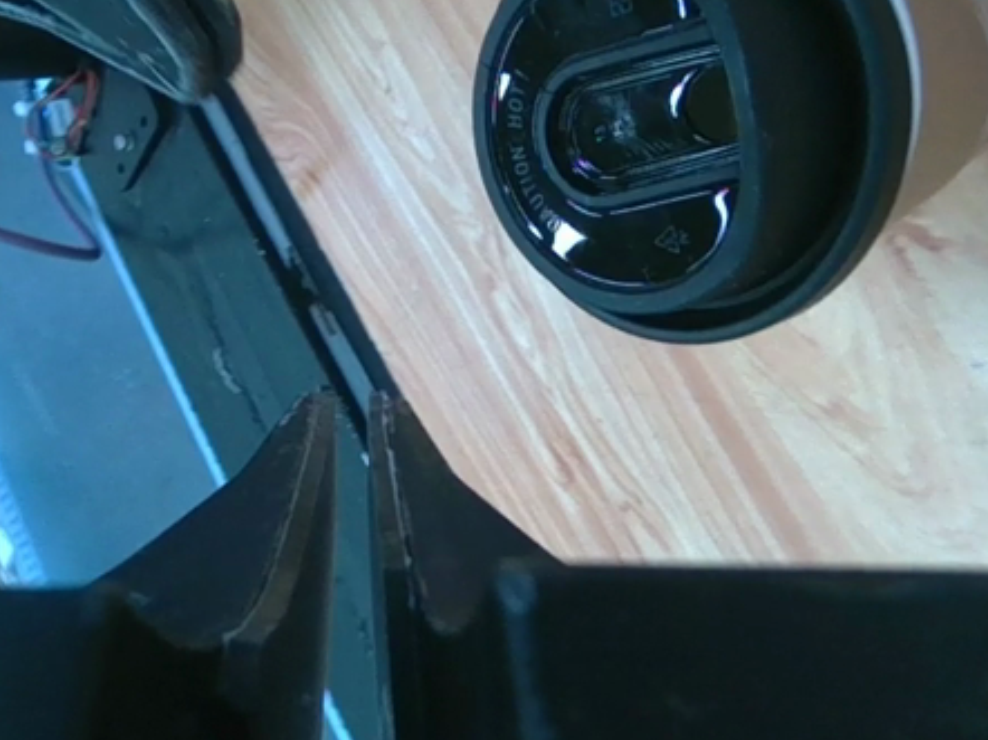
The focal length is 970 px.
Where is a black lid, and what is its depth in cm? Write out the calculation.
Location: (691, 70)
Edges: (477, 107), (910, 107)
Size in pixels = 910 - 477 = 433 px
True size ≈ 8.1 cm
Distance = focal length × true size / size in pixels = 970 × 8.1 / 433 = 18.1 cm
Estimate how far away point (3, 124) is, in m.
0.675
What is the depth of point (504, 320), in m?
0.359
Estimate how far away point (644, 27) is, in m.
0.171
